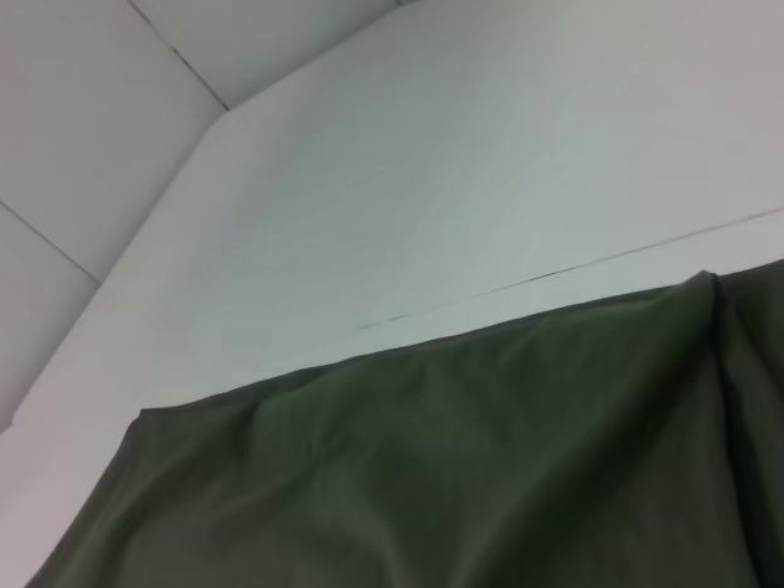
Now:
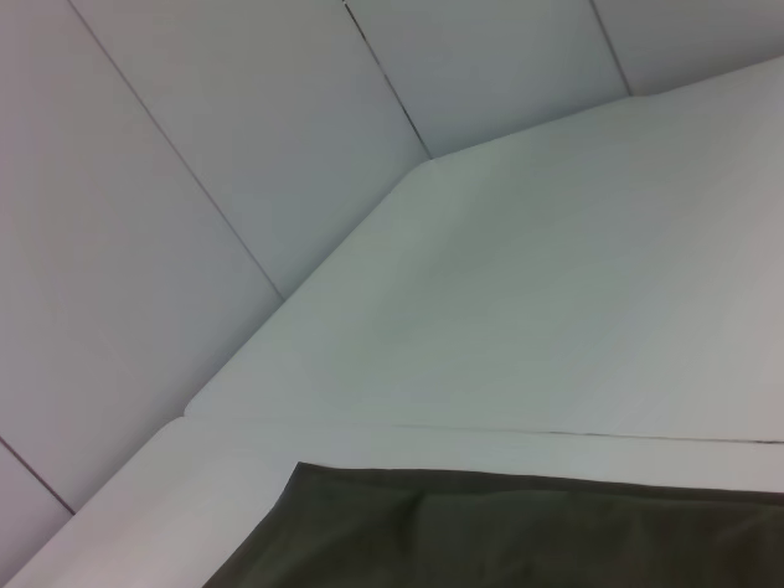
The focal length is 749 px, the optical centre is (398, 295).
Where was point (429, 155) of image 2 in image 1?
[226, 107]
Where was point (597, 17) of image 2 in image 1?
out of view
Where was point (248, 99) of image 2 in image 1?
[6, 78]
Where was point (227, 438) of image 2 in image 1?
[57, 433]
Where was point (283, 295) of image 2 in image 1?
[98, 279]
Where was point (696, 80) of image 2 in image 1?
out of view
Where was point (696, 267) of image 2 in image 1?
[470, 143]
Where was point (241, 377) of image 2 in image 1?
[65, 371]
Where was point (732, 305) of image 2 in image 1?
[502, 168]
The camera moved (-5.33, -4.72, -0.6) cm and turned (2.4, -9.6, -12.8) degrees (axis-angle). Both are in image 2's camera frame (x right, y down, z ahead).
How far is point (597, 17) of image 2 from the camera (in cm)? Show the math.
Same point in image 1: out of view, so can't triangulate
Depth by eye ≈ 89.2 cm
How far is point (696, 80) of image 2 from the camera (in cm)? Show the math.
Same point in image 1: out of view, so can't triangulate
Depth by eye ≈ 87.2 cm
